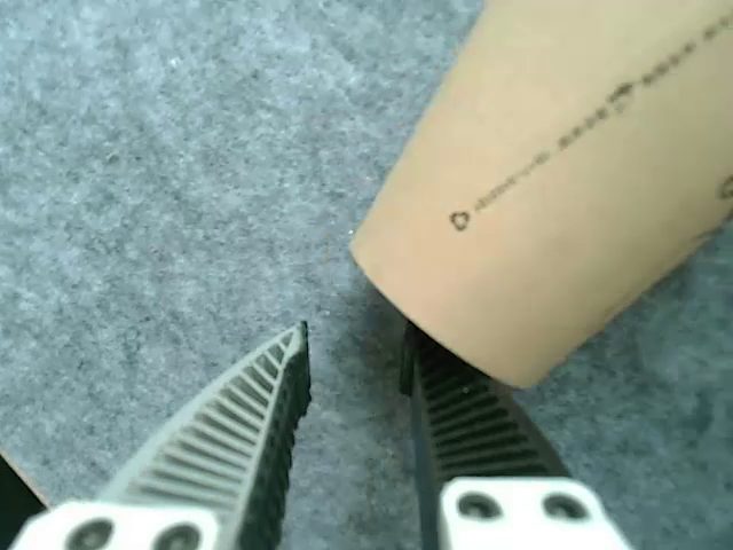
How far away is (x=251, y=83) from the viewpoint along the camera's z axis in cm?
14.0

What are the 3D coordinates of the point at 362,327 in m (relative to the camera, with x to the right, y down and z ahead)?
(-0.001, 0.014, 0.147)

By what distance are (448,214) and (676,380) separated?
0.317 ft

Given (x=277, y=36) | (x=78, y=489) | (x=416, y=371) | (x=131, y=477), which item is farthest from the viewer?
(x=78, y=489)

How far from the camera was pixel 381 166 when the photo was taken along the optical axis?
0.14m

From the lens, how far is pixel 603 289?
0.286 feet

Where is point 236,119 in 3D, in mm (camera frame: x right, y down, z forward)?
(-35, -43, 142)

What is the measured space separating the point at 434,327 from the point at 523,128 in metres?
0.04

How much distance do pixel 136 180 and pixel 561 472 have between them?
0.13 m

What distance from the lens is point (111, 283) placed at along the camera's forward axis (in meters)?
0.15

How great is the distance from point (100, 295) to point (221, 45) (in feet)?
0.26

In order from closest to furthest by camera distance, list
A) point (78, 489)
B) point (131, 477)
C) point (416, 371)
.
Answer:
point (131, 477) < point (416, 371) < point (78, 489)

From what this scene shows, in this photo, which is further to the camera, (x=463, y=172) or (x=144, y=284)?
(x=144, y=284)

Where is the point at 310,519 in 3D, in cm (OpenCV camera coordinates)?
(-1.7, 7.4, 15.8)

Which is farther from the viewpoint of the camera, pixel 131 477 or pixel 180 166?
pixel 180 166

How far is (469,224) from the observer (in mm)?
86

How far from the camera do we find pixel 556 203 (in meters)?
0.08

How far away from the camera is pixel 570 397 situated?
14.5cm

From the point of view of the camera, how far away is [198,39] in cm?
13.9

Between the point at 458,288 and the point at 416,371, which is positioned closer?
the point at 458,288

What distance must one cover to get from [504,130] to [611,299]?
3.5 centimetres

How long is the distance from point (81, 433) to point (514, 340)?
0.454 feet

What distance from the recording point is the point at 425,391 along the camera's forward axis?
0.11 meters
